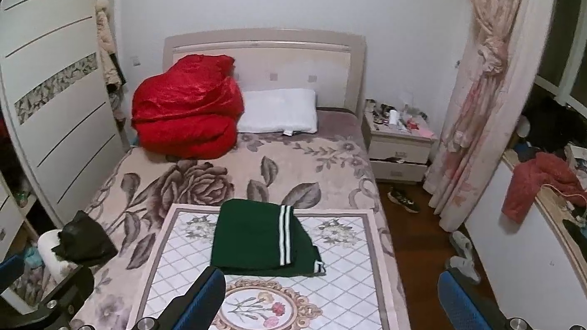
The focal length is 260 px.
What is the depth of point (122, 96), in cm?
159.5
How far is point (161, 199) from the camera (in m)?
1.017
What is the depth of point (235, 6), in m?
1.288
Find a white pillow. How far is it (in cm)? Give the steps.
Pixel: (290, 111)
Edges: (244, 111), (316, 111)
Span in pixels = 316 − 244 = 72 px
True span ≈ 44.2 cm
Depth = focal length × true span / span in pixels = 260 × 44.2 / 72 = 159.6 cm
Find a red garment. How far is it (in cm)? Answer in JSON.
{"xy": [188, 109], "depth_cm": 114.5}
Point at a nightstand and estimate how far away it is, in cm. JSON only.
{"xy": [385, 142], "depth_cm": 164.9}
